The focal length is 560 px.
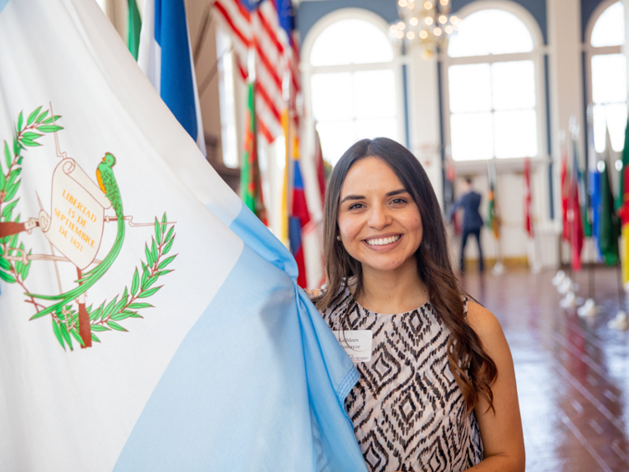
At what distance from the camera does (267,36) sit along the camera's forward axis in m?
4.78

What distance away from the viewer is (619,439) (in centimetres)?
365

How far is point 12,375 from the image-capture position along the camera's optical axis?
113cm

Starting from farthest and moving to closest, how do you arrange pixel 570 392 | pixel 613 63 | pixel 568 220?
pixel 613 63 > pixel 568 220 > pixel 570 392

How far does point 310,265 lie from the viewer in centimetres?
1018

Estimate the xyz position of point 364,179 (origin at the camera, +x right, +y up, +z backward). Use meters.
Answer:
(0.13, 0.15, -1.45)

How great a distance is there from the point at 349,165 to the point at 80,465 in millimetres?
933

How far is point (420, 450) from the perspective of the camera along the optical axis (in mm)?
1349

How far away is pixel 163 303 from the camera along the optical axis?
1.17 meters

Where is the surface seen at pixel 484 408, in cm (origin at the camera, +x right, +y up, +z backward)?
(44, -44, -144)

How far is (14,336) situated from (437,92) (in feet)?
44.0

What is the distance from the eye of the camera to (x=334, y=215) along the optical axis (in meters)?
1.56

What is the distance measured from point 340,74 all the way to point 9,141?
13.7 metres

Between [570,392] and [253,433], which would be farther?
[570,392]

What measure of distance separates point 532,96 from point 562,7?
6.71ft

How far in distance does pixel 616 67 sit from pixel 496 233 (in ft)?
15.9

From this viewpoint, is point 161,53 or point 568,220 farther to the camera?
point 568,220

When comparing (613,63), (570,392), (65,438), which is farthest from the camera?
(613,63)

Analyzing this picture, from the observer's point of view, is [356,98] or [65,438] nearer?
[65,438]

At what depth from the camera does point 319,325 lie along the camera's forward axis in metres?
1.26

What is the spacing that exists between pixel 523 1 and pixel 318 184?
32.6 feet

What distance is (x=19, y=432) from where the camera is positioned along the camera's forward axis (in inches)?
44.3

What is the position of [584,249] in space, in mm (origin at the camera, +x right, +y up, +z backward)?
(6120, -314, -12673)
